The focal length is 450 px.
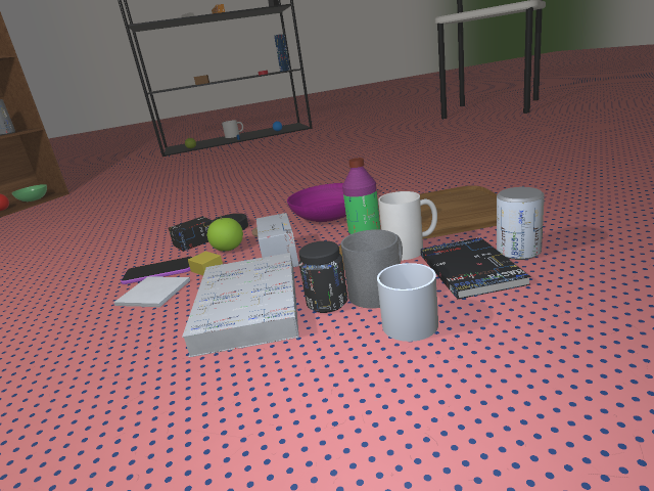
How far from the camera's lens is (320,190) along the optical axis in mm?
1197

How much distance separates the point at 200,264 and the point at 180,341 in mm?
228

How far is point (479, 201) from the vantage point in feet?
3.49

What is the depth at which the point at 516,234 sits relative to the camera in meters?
0.75

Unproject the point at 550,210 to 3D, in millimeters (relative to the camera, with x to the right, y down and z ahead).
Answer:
(476, -75, 958)

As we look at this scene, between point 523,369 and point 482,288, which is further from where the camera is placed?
point 482,288

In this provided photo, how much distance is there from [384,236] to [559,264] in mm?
293

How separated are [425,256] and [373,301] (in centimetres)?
17.5

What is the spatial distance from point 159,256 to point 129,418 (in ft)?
1.80

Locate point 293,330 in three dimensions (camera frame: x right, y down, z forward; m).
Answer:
(-0.048, 0.123, 0.649)

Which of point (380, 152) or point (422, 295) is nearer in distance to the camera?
point (422, 295)

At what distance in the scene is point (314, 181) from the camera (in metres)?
1.47

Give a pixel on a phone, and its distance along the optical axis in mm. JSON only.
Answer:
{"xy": [156, 270], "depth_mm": 940}

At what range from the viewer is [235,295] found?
2.382 ft

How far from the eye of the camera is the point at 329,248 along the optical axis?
687 millimetres

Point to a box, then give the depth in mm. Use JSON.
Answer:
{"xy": [276, 236], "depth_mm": 848}

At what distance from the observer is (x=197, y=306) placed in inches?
27.91

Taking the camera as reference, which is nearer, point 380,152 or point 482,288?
point 482,288

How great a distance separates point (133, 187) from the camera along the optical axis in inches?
70.15

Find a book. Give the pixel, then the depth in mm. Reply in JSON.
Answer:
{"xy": [473, 268], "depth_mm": 738}
